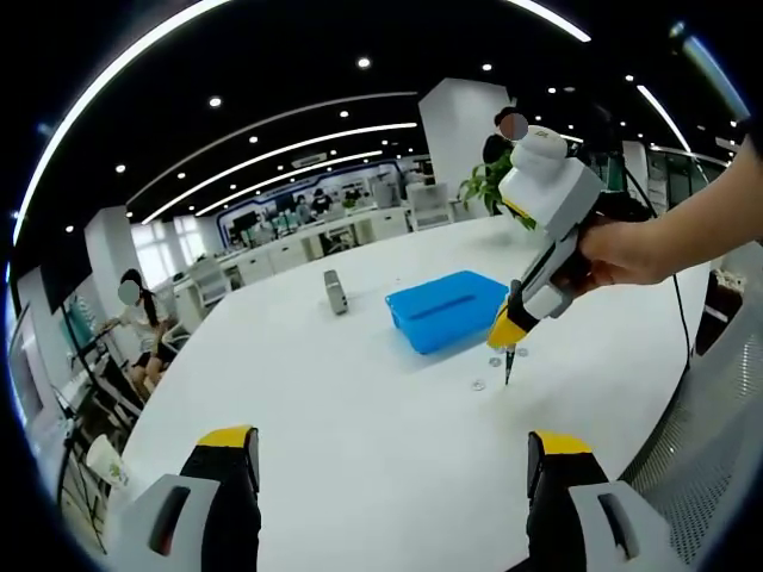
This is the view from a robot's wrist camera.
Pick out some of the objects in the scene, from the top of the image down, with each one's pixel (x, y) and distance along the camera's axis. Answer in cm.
1. green potted plant: [483, 182], 67.5 cm
2. white office chair: [430, 207], 283.8 cm
3. white office chair: [211, 284], 231.3 cm
4. blue plastic box: [442, 312], 42.7 cm
5. white desk: [377, 454], 21.6 cm

